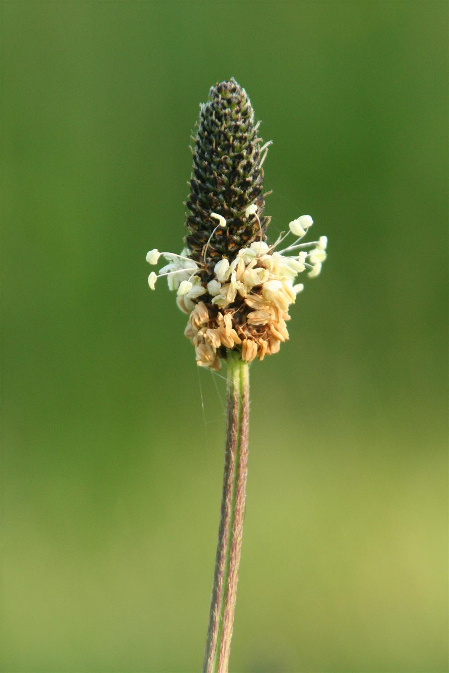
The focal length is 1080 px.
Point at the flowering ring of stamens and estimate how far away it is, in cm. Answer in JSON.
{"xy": [240, 292], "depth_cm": 9.6}
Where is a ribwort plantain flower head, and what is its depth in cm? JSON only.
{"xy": [235, 240], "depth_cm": 9.4}
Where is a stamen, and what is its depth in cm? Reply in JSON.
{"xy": [218, 226], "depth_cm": 9.2}
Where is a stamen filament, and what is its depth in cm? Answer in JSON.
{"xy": [299, 246], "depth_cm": 10.4}
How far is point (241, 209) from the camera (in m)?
0.092
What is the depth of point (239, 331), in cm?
9.6
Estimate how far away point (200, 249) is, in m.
0.095
